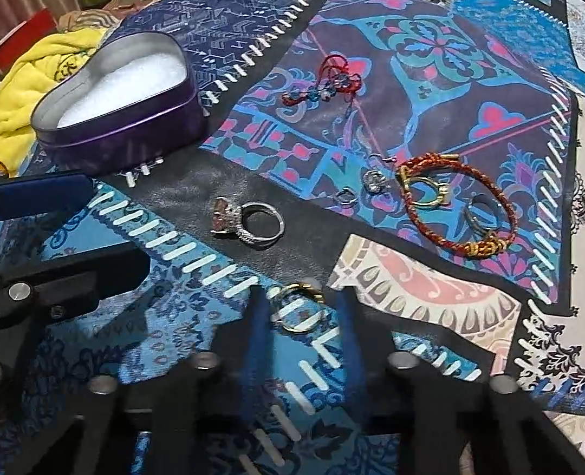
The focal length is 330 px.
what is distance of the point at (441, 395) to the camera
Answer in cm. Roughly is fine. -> around 6 cm
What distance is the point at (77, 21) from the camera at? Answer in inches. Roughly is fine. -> around 26 in
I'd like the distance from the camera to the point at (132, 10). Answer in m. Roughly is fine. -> around 0.73 m
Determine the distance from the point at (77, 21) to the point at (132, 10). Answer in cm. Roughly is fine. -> around 17 cm
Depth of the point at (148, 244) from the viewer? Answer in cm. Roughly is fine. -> around 13 cm
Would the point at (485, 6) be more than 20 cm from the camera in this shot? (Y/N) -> Y
